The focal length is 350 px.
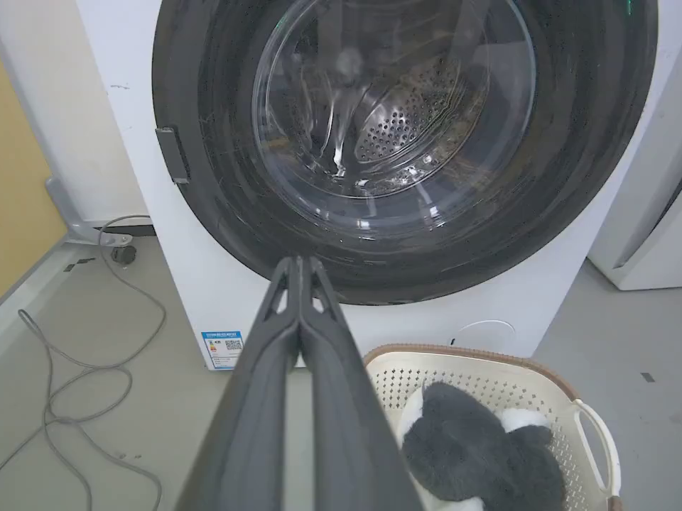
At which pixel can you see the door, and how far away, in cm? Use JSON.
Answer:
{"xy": [211, 107], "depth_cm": 34.6}

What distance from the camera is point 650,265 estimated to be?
2.591ft

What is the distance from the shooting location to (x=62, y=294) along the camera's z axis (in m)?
0.872

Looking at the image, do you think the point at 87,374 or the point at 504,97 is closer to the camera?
the point at 504,97

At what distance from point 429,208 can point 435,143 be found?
85 millimetres

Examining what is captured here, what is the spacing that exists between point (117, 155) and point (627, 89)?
3.516 ft

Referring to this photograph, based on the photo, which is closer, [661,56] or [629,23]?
[629,23]

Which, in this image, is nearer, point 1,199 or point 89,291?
point 1,199

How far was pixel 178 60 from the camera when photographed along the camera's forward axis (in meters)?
0.306

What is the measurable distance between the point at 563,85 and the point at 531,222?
0.151 m

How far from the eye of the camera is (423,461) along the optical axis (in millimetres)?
473

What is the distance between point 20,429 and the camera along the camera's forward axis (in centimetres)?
57.9

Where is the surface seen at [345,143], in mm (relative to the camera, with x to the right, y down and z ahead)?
(4, -144, 445)

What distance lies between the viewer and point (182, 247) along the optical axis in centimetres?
46.5

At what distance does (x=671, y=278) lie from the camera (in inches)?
32.21

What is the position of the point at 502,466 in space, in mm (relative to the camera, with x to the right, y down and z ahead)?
(203, 268, 455)

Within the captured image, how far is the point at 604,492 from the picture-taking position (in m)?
0.393
